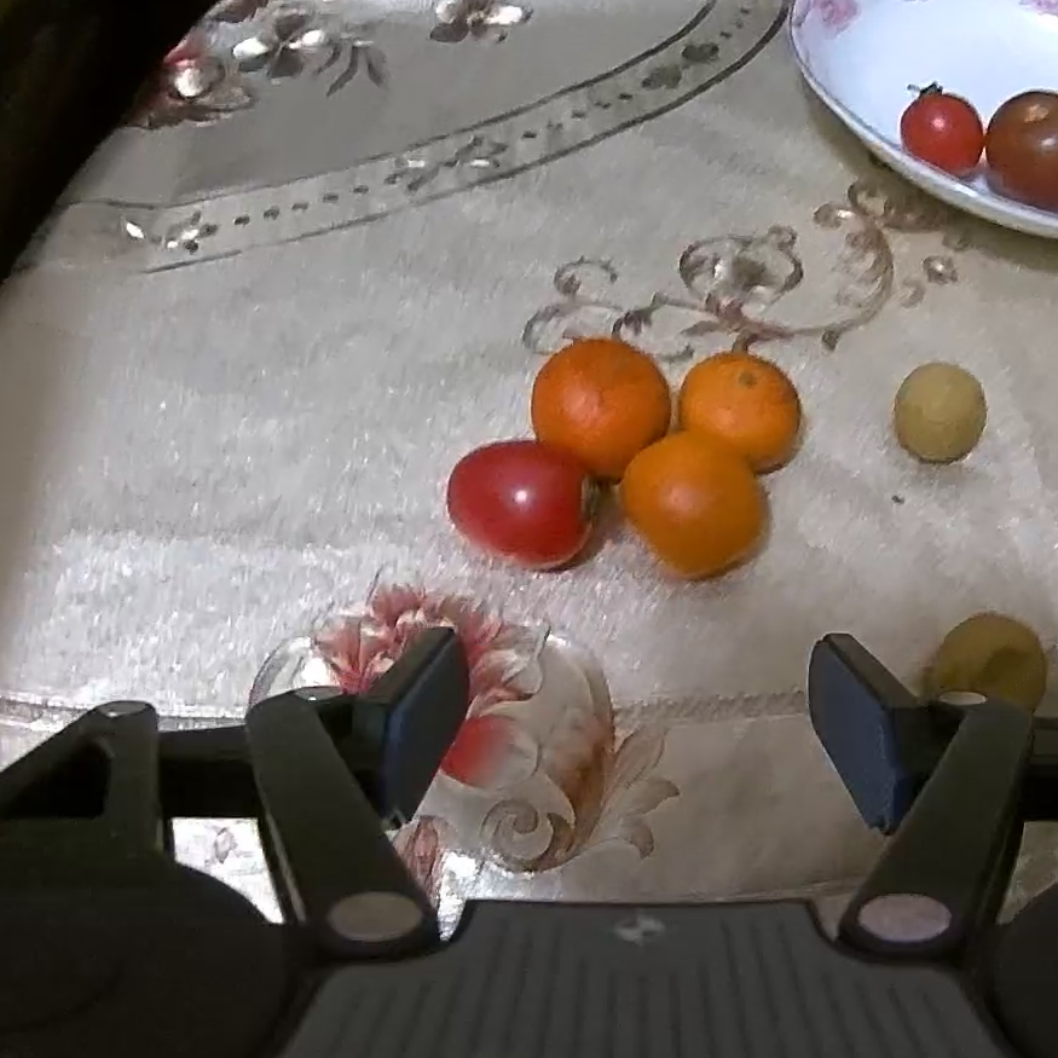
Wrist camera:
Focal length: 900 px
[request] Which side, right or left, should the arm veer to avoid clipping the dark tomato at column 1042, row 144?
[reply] Left.
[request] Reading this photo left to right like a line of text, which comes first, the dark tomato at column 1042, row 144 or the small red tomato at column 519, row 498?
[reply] The small red tomato.
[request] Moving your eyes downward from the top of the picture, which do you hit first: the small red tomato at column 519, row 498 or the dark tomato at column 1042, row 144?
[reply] The dark tomato.
